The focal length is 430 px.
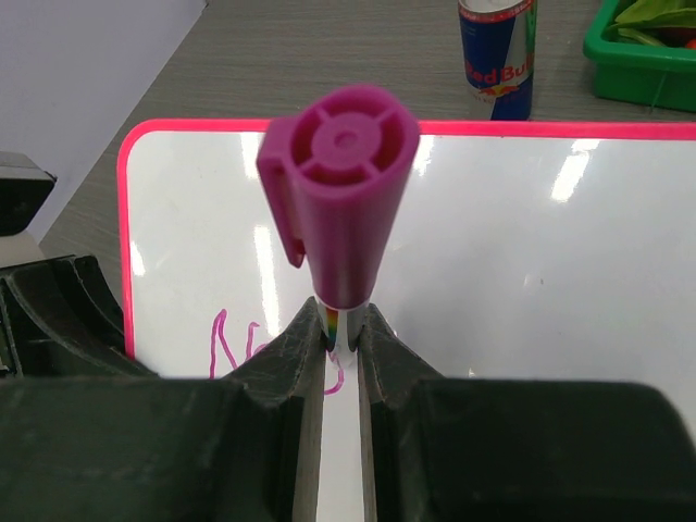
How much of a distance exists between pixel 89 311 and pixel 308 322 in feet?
0.60

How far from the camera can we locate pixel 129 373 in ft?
0.73

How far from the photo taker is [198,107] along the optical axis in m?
0.56

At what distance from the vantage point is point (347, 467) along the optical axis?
0.20m

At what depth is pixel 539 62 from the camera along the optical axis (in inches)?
16.20

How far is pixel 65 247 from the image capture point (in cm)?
52.7

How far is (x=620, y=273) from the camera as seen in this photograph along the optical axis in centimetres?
15.4

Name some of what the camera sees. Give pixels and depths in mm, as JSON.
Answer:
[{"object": "magenta cap", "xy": [339, 185], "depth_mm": 52}, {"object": "writing", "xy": [230, 350], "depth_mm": 215}]

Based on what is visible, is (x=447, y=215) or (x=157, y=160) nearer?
(x=447, y=215)

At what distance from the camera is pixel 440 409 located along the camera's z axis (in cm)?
3.4

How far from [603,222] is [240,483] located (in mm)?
155

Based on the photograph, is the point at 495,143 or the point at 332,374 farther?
the point at 332,374

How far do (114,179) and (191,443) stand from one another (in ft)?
2.01

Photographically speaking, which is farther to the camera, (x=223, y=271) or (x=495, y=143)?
(x=223, y=271)

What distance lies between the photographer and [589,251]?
0.511 ft

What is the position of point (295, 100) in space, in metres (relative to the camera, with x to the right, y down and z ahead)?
(-0.064, -0.189, 0.503)

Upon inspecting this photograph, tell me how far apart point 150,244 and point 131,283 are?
26 millimetres

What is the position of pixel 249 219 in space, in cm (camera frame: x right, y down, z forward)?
(-4.7, -1.9, 20.1)
